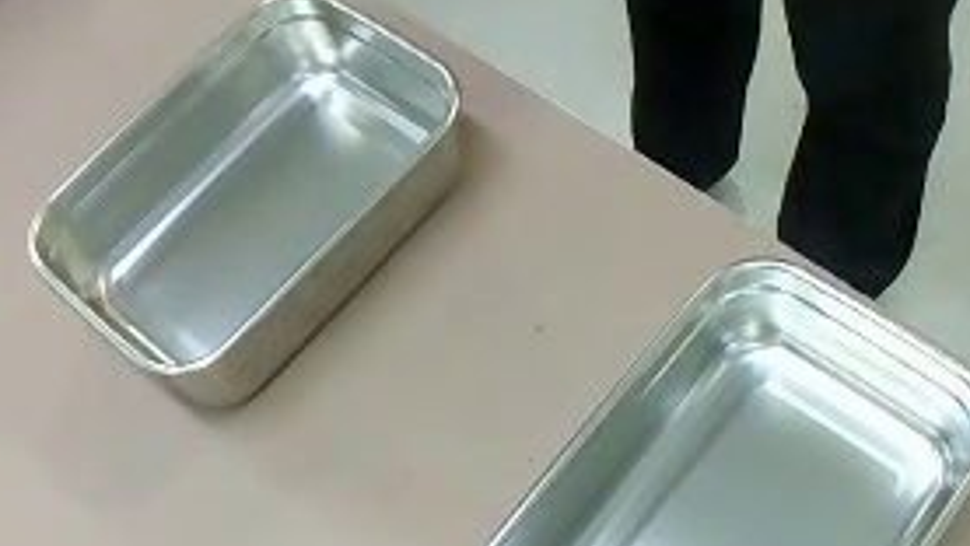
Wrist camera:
1. Poking the container at pixel (x=257, y=190) so it moves toward the image's vertical centre line: right or left side?
[1] right [2] left
[2]
2. To remove the container at pixel (x=257, y=190) from the shot by discarding one half, right or left, which half goes?
[1] right [2] left
[2]
